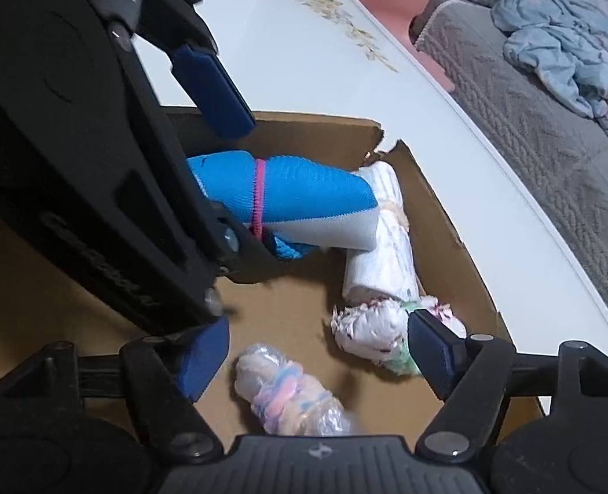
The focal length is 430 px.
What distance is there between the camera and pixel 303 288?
0.732ft

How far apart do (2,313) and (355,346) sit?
0.535 feet

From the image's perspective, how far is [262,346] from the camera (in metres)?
0.175

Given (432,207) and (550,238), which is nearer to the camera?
(432,207)

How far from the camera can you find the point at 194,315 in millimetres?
103

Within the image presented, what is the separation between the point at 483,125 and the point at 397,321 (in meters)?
0.994

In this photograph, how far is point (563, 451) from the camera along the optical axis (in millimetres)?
50

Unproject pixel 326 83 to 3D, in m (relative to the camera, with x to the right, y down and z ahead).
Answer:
(0.019, -0.141, 0.353)

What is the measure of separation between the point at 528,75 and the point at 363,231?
38.92 inches

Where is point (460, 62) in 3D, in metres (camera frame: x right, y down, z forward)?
(0.418, -0.490, 1.020)

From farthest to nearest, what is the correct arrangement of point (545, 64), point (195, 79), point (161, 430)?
point (545, 64), point (195, 79), point (161, 430)

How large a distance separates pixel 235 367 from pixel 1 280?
116mm

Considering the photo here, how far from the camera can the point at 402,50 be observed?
1.512ft

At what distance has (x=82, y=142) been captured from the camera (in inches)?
2.65

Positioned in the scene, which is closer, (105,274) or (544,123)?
(105,274)

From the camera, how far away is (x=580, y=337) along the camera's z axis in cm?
28.9

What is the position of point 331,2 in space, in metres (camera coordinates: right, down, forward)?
(0.032, -0.301, 0.471)

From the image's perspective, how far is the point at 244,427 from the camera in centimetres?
17.1

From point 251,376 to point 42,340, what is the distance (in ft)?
0.300

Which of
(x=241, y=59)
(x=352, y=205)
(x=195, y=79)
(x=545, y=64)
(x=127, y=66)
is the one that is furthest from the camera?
(x=545, y=64)

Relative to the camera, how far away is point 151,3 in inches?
4.83

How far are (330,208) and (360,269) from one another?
0.112ft
